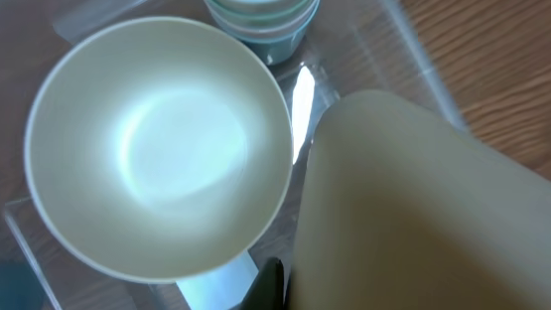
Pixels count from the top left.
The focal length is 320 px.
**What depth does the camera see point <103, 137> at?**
25.6 cm

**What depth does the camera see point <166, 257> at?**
22.9 cm

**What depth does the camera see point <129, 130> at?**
26.7 cm

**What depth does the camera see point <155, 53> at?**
23.2 cm

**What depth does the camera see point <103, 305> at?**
30.8 cm

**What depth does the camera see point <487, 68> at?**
30.1 cm

